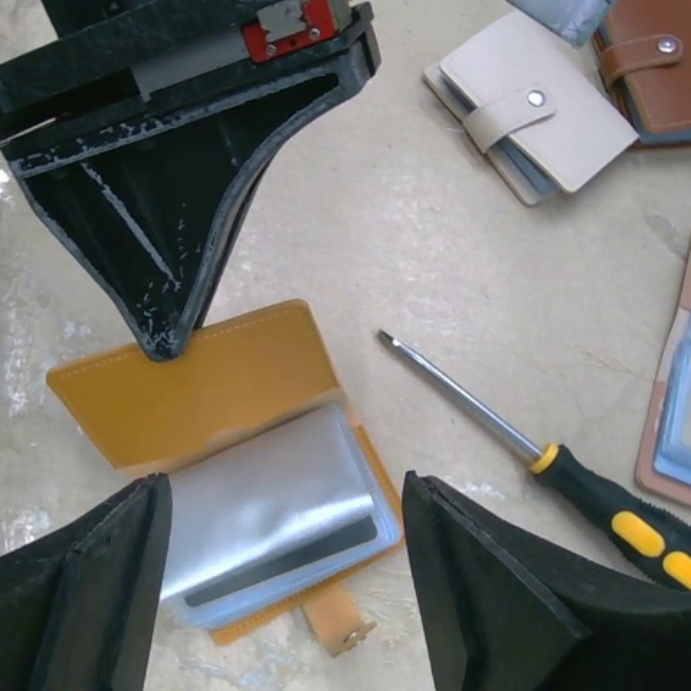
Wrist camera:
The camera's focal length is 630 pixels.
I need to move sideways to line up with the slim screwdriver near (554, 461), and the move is five inches right.
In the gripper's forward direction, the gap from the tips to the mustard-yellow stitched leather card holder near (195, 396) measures three inches.
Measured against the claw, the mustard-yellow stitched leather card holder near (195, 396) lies left.
